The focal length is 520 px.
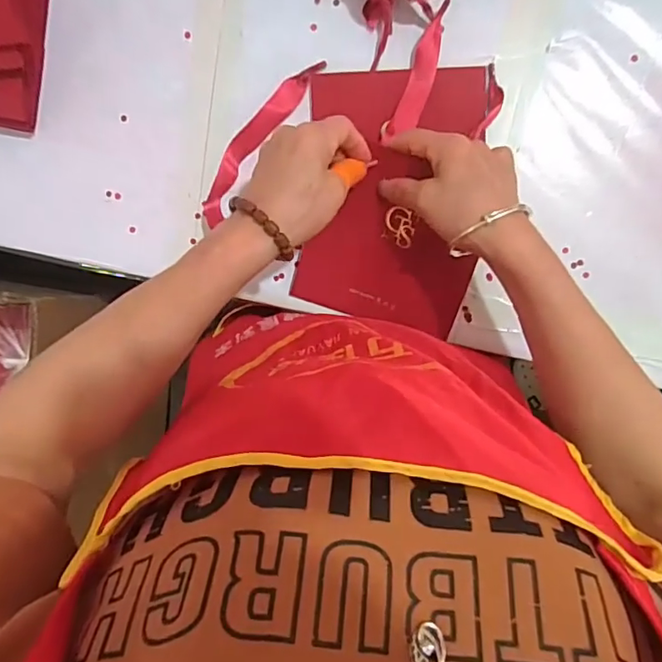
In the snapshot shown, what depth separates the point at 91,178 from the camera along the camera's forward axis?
45.0cm

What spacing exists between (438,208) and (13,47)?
329 mm

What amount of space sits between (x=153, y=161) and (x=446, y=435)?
35.9cm

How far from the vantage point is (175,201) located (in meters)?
0.450

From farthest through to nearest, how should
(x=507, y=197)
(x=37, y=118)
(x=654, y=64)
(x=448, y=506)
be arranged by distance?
(x=37, y=118) > (x=654, y=64) > (x=507, y=197) > (x=448, y=506)

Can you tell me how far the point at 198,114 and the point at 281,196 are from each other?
0.541ft

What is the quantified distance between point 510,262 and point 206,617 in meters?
0.256

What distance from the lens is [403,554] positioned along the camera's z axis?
0.545ft

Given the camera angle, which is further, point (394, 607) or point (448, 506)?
point (448, 506)

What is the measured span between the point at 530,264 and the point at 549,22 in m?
0.224

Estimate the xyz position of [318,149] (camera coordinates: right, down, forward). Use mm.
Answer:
(-7, -114, 329)

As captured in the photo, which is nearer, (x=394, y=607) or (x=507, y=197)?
(x=394, y=607)

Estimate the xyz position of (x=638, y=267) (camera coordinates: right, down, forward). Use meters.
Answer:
(0.258, -0.053, 0.424)

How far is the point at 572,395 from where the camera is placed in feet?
1.018

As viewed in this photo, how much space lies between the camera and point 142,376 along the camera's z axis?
0.315m

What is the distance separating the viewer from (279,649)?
5.74 inches

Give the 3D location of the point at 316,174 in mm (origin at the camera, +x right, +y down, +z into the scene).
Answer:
(-9, -99, 329)

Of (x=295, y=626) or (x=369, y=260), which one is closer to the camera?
(x=295, y=626)

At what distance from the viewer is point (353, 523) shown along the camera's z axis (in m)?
0.171

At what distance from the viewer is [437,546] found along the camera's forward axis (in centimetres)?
16.8

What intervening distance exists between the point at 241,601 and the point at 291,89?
386mm

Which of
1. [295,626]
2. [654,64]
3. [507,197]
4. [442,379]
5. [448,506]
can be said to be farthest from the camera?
[654,64]

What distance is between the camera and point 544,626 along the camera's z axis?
153 mm
